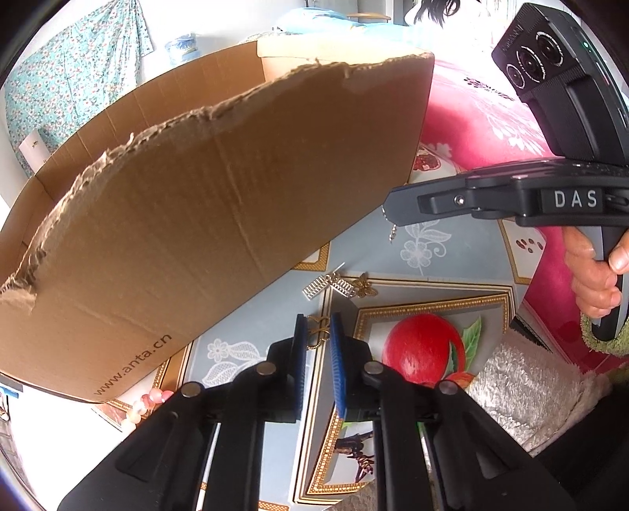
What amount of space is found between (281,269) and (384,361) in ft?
0.26

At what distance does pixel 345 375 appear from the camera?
0.08 m

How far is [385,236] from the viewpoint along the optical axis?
0.16 meters

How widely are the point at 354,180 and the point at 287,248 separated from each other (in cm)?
5.4

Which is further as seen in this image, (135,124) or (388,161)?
(135,124)

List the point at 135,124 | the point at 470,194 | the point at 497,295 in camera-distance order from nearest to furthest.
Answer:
the point at 470,194 < the point at 497,295 < the point at 135,124

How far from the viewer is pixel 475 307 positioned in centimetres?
12.7

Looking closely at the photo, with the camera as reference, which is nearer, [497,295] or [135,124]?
[497,295]

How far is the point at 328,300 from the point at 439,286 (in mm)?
70

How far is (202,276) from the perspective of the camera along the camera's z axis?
0.327 feet

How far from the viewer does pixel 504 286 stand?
13.1 centimetres

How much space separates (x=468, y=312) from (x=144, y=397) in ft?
0.67

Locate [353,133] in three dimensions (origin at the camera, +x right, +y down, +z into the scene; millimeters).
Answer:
(18, -62, 100)

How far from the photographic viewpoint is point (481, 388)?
0.10 m

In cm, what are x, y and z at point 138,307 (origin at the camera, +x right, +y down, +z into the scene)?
(-7.6, 1.8, 8.2)

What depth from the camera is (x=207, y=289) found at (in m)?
0.11

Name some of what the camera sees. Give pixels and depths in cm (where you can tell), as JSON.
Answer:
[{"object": "open cardboard box", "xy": [196, 216], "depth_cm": 7.7}, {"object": "gold clover-shaped charm", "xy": [318, 329], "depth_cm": 13.0}, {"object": "printed floor mat", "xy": [416, 251], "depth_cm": 15.2}, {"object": "gold butterfly charm", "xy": [365, 285], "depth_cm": 14.2}, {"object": "pink bead bracelet", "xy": [145, 400]}, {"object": "pink blanket", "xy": [483, 130], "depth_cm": 21.2}]

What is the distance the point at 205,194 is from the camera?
0.242 ft
